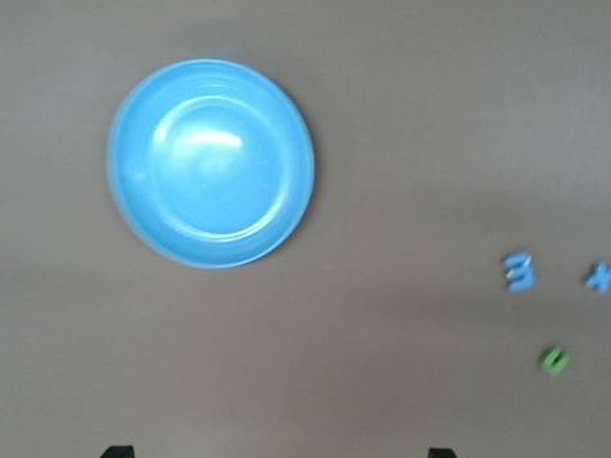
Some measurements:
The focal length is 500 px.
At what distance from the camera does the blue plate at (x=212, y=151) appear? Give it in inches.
19.5 in
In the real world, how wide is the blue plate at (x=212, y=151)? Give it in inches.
7.9 in
